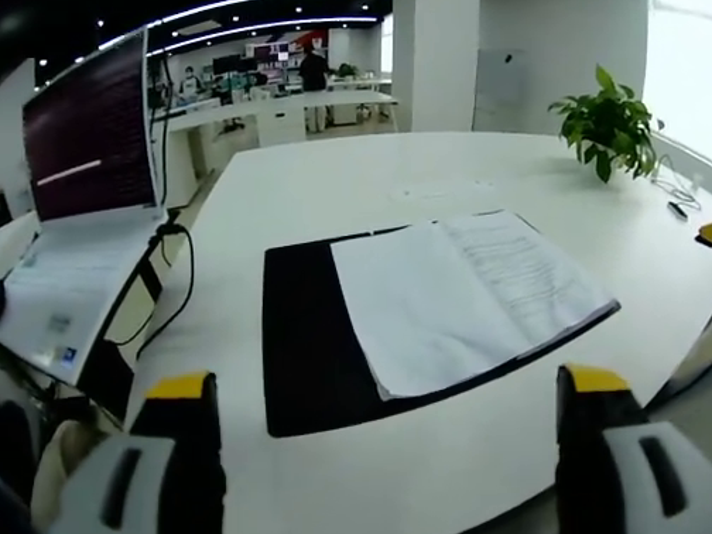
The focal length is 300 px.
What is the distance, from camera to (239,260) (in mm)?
475

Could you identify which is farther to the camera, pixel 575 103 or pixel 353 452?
pixel 575 103

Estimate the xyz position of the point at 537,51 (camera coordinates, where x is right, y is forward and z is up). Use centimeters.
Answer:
(187.0, 207.3, 225.1)

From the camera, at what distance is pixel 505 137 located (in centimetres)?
111.3

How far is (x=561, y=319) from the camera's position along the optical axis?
30.5 cm

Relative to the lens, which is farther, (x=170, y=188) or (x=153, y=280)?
(x=170, y=188)

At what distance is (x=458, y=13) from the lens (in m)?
1.973

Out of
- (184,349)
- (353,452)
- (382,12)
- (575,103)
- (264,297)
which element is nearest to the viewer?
(353,452)

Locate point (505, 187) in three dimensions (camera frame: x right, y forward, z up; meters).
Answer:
(0.372, 0.659, 0.196)

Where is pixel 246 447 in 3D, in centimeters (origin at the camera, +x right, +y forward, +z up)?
(-10.9, 23.5, -17.5)

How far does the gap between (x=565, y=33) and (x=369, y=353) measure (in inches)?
130.78

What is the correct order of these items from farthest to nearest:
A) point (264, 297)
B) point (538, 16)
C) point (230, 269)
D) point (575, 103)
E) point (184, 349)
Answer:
point (538, 16)
point (575, 103)
point (230, 269)
point (264, 297)
point (184, 349)

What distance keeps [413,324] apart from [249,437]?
0.735ft

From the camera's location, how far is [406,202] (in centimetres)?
60.3

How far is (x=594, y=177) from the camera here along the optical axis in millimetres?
736

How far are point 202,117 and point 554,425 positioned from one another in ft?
9.841

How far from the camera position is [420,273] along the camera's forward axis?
1.358 feet

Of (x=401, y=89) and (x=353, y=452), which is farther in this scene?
(x=401, y=89)

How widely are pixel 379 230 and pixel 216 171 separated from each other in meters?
3.335

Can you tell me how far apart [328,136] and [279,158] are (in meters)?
3.547

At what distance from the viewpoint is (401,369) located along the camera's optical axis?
29.8 centimetres

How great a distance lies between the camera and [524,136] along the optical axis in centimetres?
115.8

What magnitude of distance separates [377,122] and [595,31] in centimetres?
357.0
